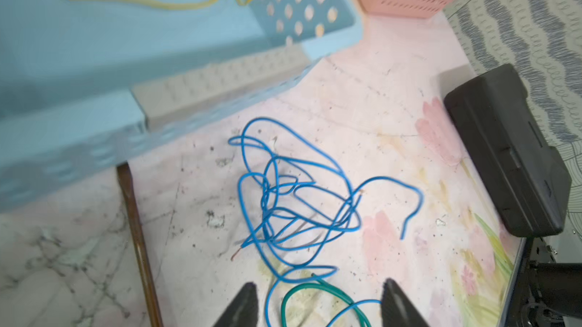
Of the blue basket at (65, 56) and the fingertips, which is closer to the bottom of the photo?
The fingertips.

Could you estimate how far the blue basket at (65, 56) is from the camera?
136 mm.

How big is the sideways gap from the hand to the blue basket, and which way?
143 mm left.

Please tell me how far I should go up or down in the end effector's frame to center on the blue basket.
74 mm up.

